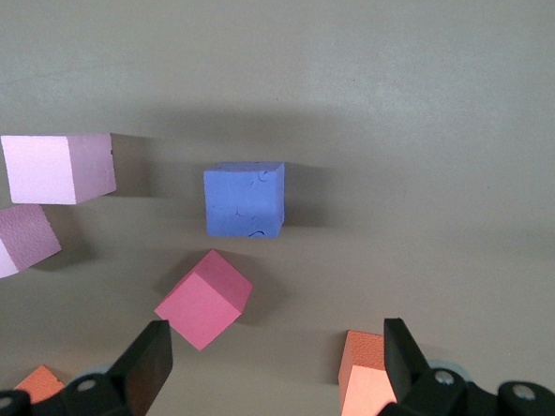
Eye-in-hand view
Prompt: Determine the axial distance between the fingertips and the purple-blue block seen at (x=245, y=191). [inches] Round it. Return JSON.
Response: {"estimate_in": 6}

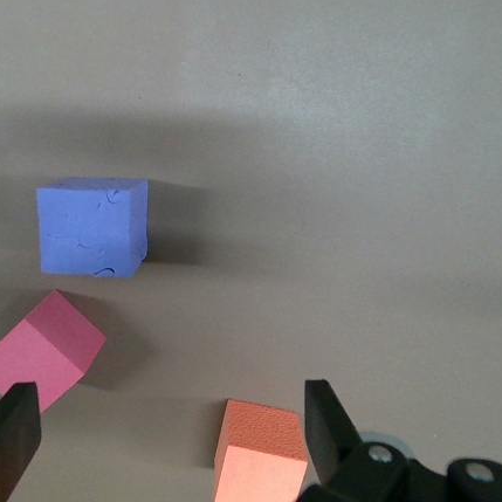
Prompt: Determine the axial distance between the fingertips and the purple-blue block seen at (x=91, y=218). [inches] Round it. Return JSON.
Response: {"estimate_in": 5}

